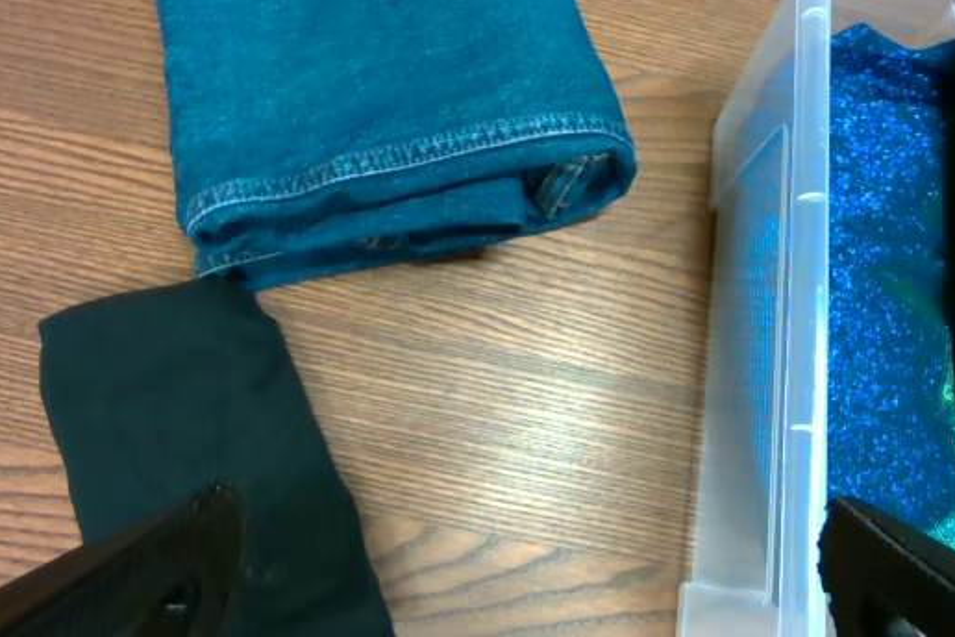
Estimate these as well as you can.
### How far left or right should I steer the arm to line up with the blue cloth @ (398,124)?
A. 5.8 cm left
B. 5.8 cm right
A

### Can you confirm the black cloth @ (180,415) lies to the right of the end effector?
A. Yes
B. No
B

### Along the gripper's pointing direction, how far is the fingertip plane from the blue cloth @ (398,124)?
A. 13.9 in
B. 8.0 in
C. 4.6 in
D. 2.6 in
B

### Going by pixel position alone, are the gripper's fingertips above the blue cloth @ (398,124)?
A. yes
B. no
B

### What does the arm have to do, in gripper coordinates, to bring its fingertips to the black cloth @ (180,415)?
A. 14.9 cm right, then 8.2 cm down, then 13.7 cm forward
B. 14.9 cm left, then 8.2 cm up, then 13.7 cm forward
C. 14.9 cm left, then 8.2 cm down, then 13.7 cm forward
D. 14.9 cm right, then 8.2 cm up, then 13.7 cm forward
C

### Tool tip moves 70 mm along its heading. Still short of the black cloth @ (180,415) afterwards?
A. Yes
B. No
A

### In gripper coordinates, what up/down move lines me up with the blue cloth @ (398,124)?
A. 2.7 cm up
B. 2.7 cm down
A

